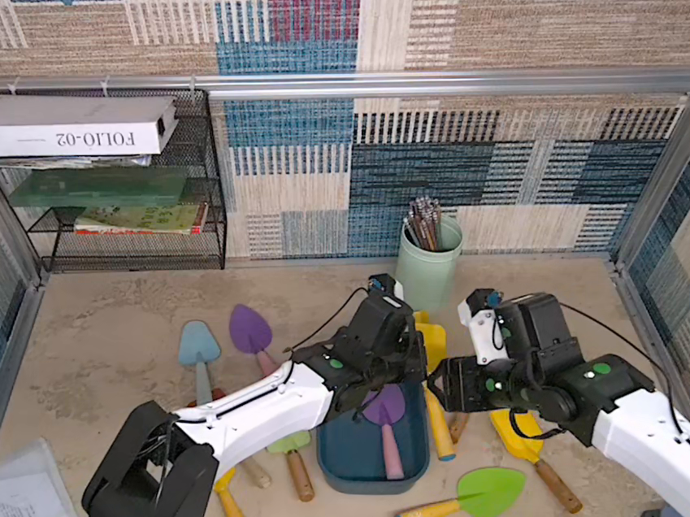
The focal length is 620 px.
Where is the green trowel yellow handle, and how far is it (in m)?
(488, 493), 0.927 m
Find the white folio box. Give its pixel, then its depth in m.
(124, 124), 0.799 m
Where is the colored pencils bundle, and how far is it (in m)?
(423, 219), 1.052 m
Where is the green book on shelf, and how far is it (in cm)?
(42, 188), 100.3 cm
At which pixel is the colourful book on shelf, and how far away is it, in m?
(177, 219), 1.026 m
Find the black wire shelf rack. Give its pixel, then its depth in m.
(165, 215), 1.033 m
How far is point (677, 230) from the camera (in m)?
1.102
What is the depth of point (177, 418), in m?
0.551
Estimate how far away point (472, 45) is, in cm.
93.5
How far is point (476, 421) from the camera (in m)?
0.994
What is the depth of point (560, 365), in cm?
63.2
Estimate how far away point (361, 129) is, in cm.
105.1
